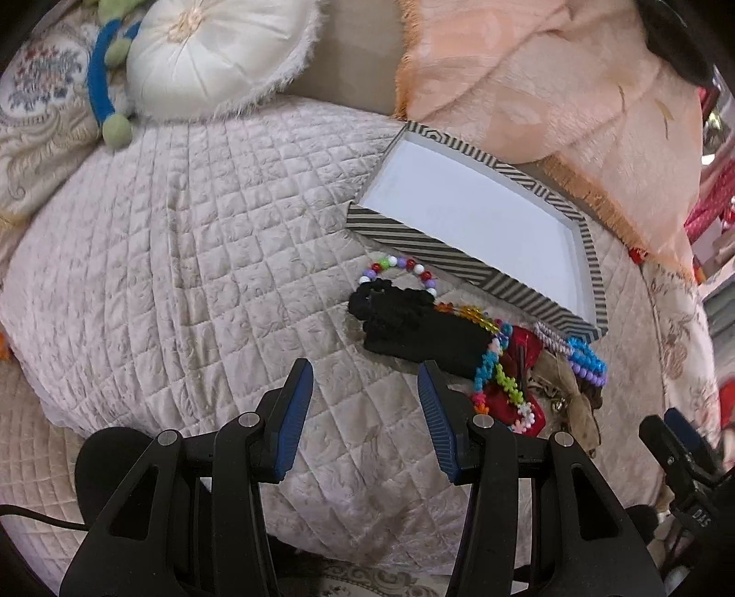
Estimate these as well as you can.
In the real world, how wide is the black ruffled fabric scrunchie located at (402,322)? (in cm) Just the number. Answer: 5.4
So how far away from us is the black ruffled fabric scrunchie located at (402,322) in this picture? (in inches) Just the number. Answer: 8.1
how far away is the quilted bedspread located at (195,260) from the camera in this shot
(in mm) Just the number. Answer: 228
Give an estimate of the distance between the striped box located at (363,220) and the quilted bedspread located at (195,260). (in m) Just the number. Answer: 0.163
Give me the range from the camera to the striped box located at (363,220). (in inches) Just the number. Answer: 10.2
